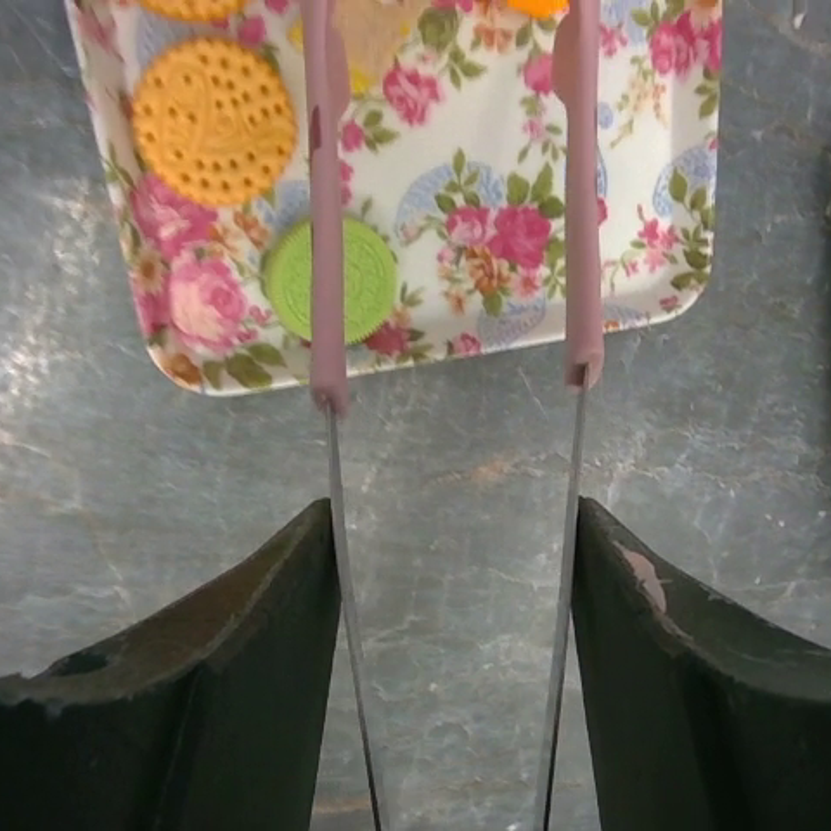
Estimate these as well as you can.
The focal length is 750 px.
- Does the yellow biscuit lie more than 0.2m away from the gripper's fingertips in a direct line? Answer yes or no.
- No
- Compare the green round toy cake and the floral tray @ x=480, y=225: which one is farther from the gripper's fingertips?
- The floral tray
